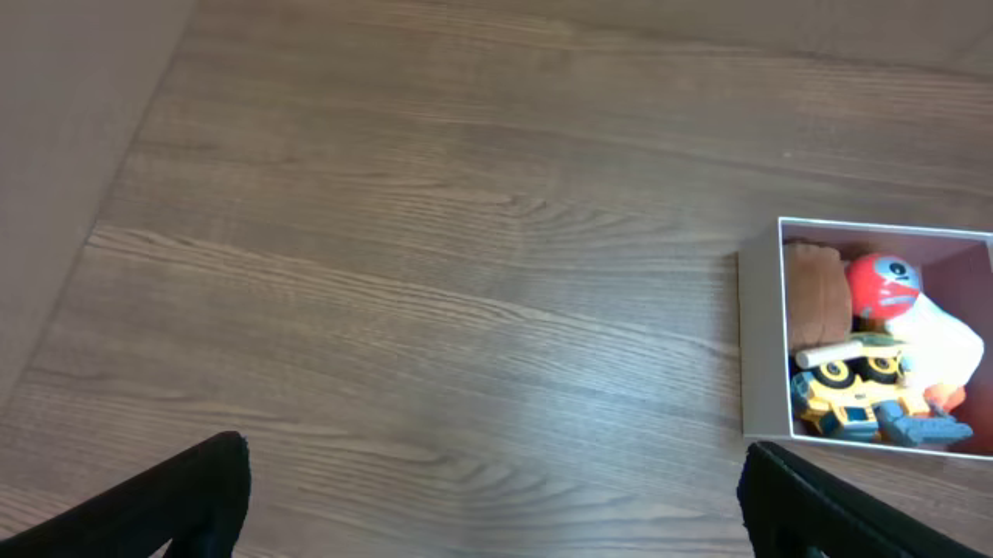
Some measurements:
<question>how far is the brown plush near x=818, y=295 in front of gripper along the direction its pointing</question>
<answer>Approx. 32.0 centimeters</answer>
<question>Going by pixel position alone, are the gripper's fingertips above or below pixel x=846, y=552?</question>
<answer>Above</answer>
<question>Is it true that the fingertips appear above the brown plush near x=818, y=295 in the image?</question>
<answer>No</answer>
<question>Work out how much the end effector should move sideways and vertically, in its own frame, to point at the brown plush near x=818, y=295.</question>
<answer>28.1 centimeters right, then 13.4 centimeters down</answer>
